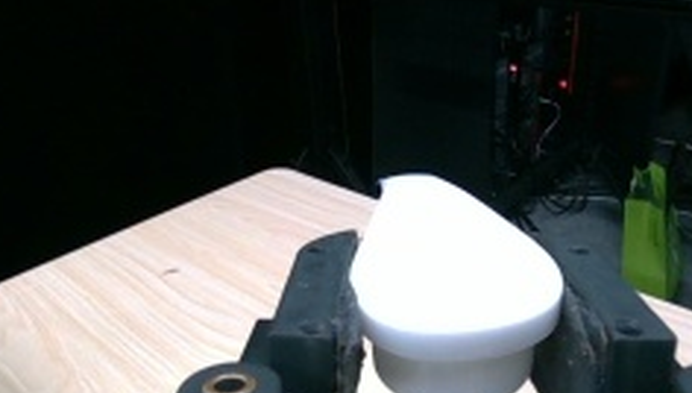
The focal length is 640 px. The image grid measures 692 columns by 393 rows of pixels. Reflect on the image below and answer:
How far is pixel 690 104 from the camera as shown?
193.8 centimetres

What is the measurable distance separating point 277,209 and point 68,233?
0.910 meters

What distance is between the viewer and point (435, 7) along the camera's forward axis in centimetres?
164.6

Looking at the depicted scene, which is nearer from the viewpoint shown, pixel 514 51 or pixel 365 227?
pixel 365 227

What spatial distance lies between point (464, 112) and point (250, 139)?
58.8 cm

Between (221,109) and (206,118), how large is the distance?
5.3 cm

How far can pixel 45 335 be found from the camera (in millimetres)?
515

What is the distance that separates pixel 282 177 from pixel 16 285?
30.2 centimetres

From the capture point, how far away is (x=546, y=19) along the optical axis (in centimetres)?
202.3

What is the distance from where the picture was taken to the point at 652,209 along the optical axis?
132.8cm

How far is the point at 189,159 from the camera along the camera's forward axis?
163.6 centimetres

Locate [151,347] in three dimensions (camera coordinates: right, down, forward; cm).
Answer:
(-14.8, 11.6, 48.9)

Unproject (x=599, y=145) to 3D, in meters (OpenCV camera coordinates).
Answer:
(0.793, -0.160, 1.958)

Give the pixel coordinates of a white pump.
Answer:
(455,280)

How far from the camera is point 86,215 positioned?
1449 mm

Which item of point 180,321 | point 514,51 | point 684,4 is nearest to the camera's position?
point 180,321

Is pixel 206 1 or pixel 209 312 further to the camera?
pixel 206 1

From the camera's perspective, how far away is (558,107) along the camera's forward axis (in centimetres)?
207.6
